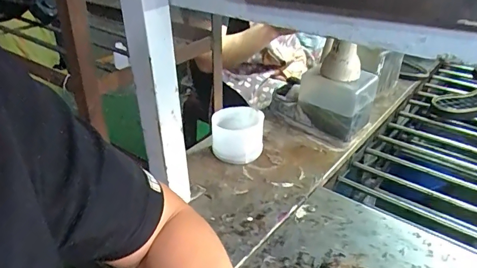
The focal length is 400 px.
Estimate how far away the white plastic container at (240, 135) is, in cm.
70.9
